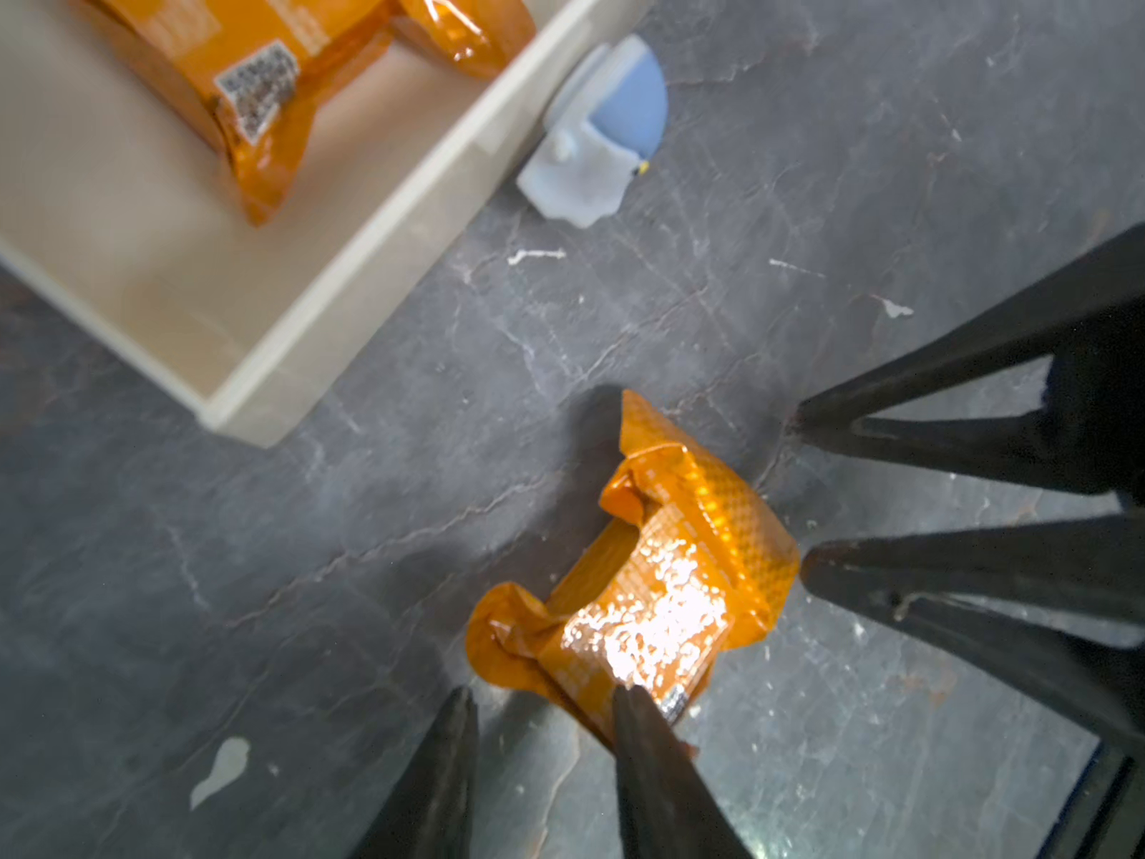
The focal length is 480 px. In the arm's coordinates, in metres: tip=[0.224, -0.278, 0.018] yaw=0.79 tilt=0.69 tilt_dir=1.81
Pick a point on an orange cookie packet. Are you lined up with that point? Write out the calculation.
Orange cookie packet: pixel (675, 592)
Spot straight below the gripper: (544, 705)
Error right in the picture ~ 0.028 m
Error up in the picture ~ 0.020 m
Picture right, in the arm's axes = (cos(yaw), sin(yaw)) = (cos(0.79), sin(0.79)) = (0.704, 0.710)
Picture up, in the arm's axes = (-sin(yaw), cos(yaw)) = (-0.710, 0.704)
Move = error right * picture right + error up * picture up = 0.028 * (0.704, 0.710) + 0.020 * (-0.710, 0.704) = (0.006, 0.034) m
Target = tip + move = (0.224, -0.278) + (0.006, 0.034) = (0.230, -0.244) m
Length of the move = sqrt(0.006**2 + 0.034**2) = 0.035 m
Lined up (within 0.02 m)? 0.035 >= 0.02, so no
